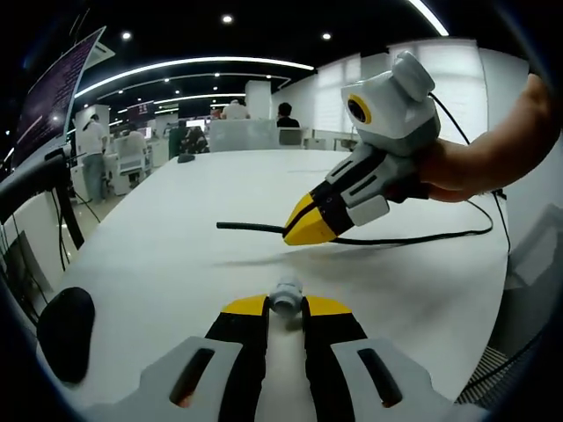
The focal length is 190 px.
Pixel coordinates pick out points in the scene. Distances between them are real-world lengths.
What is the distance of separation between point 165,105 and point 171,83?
84.4 cm

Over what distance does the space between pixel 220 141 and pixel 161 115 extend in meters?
6.150

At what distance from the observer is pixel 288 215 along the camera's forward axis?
286mm

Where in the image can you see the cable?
(251, 227)

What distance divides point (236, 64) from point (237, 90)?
1587mm

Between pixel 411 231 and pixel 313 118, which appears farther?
pixel 313 118

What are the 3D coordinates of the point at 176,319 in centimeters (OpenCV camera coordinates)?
(-8.4, 8.3, 10.9)

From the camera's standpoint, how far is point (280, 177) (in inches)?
19.66

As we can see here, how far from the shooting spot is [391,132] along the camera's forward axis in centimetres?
10.6

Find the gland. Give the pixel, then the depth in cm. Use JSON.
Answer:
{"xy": [286, 294], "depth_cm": 11.3}

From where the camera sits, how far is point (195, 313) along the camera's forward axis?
119mm

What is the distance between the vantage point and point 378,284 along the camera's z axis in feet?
0.507

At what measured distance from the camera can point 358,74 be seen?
270.0 cm

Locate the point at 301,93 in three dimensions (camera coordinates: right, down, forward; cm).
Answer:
(49.9, -356.3, 474.4)

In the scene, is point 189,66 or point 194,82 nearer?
point 189,66

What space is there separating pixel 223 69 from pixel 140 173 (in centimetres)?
403.2

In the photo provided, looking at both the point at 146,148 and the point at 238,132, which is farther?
the point at 146,148

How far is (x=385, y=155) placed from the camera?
0.478 ft

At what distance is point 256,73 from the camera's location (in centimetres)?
448.2
